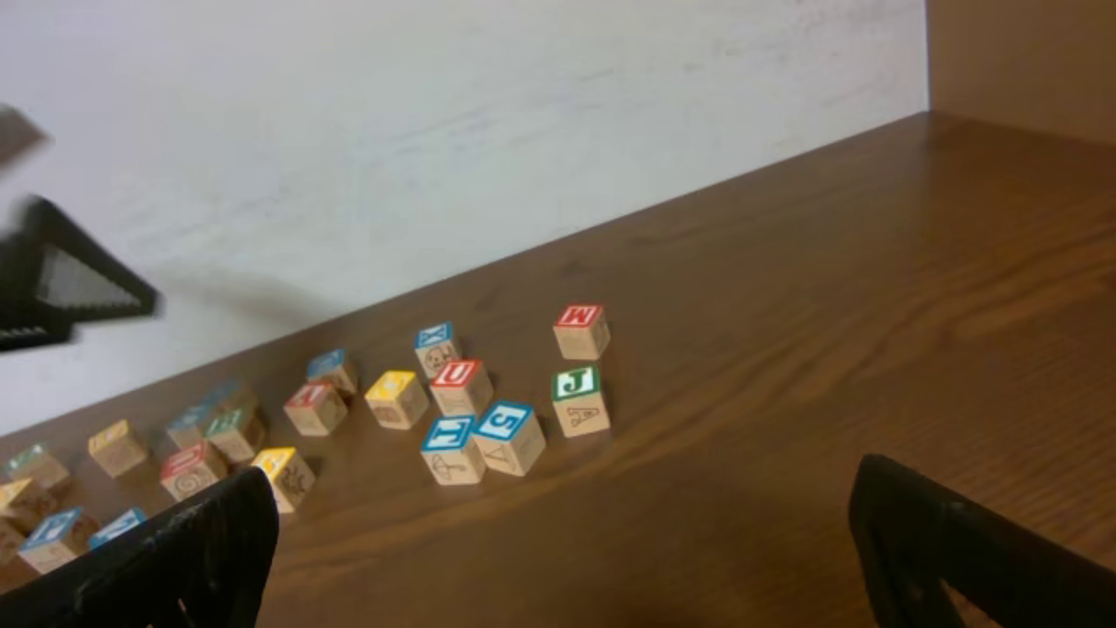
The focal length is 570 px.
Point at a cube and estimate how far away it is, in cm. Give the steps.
Location: (583, 334)
Opposite edges: (555, 333), (609, 333)
Span in pixels = 609 − 555 = 54 px
True span ≈ 4.1 cm
Depth = focal length × true span ÷ span in pixels = 570 × 4.1 ÷ 54 = 43.3 cm
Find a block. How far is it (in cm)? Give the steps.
Location: (576, 391)
Opposite edges: (573, 371), (585, 432)
Span in pixels = √((585 − 573)² + (432 − 371)²) = 62 px
True span ≈ 3.9 cm
Depth = focal length × true span ÷ span in pixels = 570 × 3.9 ÷ 62 = 35.9 cm
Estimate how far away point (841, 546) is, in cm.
24.8
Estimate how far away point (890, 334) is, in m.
0.35
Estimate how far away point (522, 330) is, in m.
0.48
